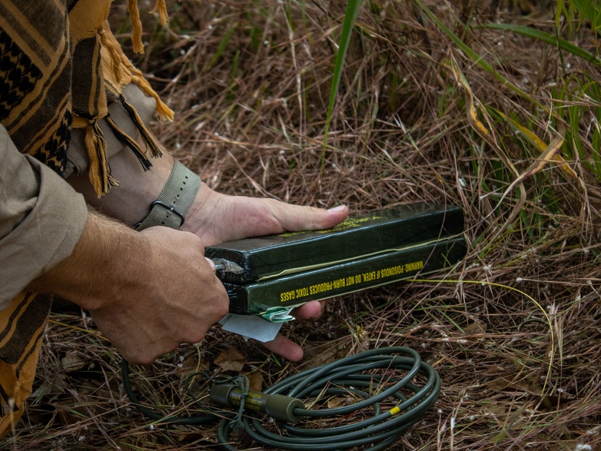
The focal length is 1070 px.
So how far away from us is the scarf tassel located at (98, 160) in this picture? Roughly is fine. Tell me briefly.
Roughly 38 in.
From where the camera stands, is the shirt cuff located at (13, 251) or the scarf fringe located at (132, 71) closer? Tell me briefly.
Closer: the shirt cuff
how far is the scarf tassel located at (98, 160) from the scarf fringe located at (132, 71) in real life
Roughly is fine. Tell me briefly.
Best guess: 6 in.
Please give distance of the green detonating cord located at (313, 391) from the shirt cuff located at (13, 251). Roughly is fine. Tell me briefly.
roughly 12 in
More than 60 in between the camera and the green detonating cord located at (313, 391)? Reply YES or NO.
NO
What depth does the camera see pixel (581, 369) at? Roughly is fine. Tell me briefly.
Close to 35 in.
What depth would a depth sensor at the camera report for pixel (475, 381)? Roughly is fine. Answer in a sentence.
Its depth is about 36 in.
